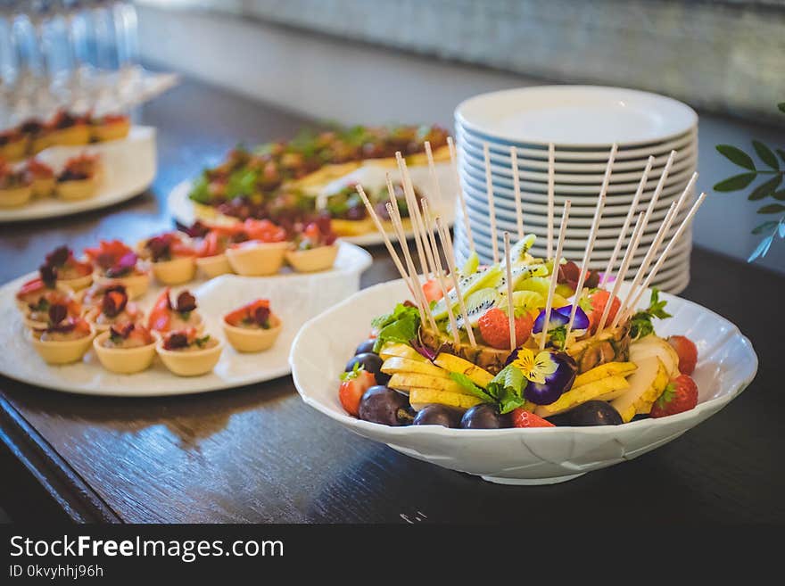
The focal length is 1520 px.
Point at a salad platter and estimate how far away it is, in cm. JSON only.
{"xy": [525, 349], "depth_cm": 105.3}
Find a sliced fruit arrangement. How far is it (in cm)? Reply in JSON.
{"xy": [521, 359], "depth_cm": 104.5}
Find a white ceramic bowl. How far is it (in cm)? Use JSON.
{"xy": [521, 444], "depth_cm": 99.9}
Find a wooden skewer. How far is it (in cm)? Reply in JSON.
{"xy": [591, 239], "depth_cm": 100.6}
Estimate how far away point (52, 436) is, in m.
1.204
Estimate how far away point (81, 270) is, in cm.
148.3
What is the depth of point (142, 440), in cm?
119.5
